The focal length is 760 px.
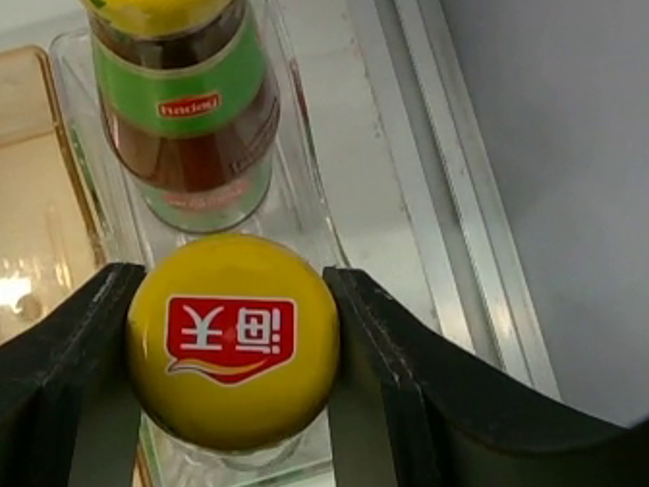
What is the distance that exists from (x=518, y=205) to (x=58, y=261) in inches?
7.74

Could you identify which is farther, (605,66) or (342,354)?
(605,66)

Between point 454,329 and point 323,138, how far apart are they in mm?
95

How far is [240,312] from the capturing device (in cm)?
11.4

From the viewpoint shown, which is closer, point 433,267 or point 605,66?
point 605,66

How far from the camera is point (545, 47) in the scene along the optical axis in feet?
0.947

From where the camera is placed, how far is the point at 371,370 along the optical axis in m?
0.095

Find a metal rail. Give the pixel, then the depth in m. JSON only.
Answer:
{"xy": [395, 45], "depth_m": 0.348}

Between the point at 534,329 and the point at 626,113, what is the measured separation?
0.397 feet

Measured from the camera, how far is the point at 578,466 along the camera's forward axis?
0.148 feet

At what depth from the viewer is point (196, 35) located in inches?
5.39

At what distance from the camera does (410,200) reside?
0.331m

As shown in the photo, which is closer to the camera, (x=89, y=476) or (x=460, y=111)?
(x=89, y=476)

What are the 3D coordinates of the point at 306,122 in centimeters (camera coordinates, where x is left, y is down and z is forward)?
(0.7, -4.2, 26.4)

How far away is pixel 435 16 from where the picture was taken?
1.188 ft

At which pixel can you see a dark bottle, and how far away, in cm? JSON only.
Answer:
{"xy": [259, 393], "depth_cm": 11.2}

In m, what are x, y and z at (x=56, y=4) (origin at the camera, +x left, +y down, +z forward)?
(0.116, -0.103, 0.312)

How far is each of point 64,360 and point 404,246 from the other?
0.771ft

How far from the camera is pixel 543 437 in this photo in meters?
0.071
